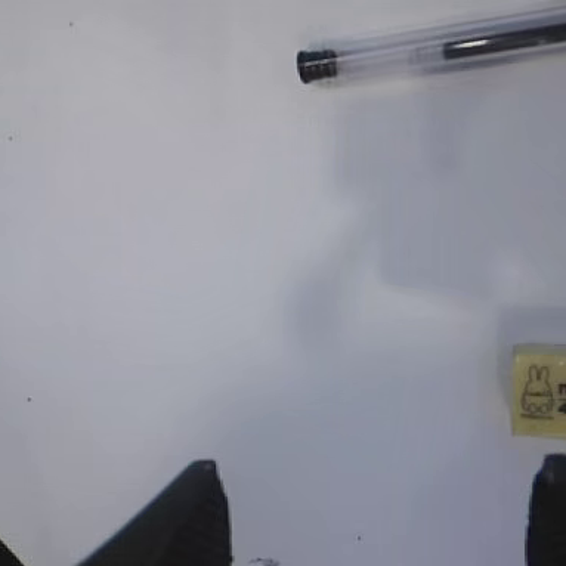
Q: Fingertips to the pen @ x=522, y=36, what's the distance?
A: That's about 11.4 centimetres.
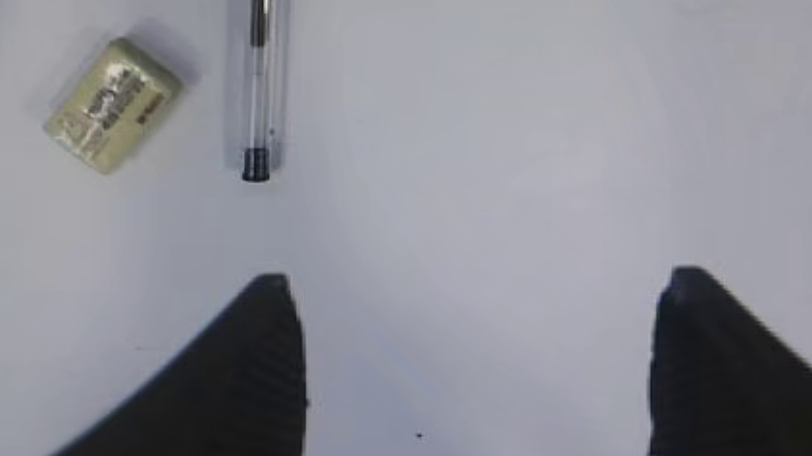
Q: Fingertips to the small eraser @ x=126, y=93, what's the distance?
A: That's about 17.1 centimetres.
